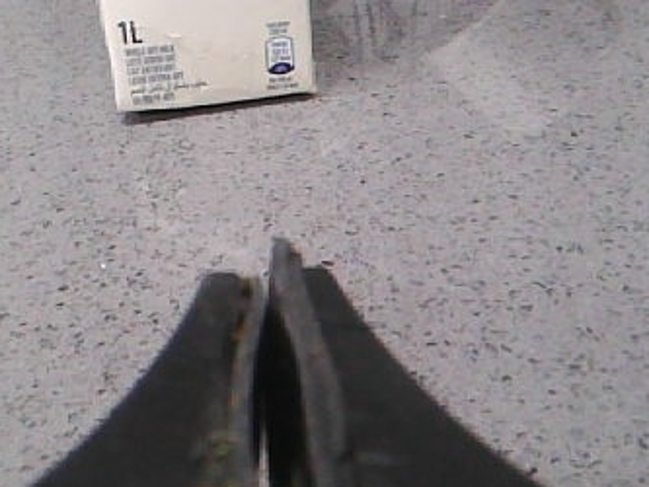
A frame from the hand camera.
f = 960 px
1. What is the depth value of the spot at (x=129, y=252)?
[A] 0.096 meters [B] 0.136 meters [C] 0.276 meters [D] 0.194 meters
C
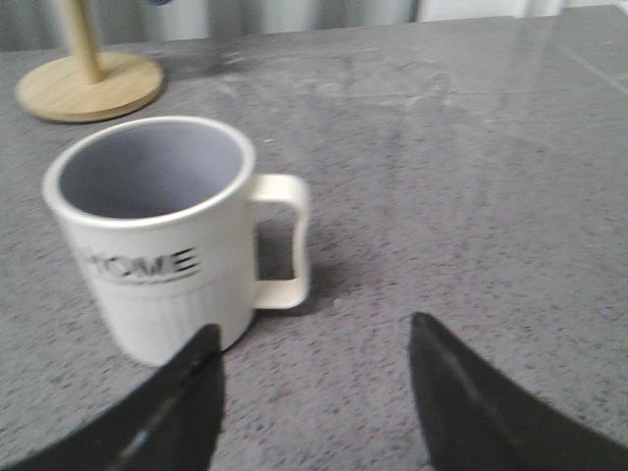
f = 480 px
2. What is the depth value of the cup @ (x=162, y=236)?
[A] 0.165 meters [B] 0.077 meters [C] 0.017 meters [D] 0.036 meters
A
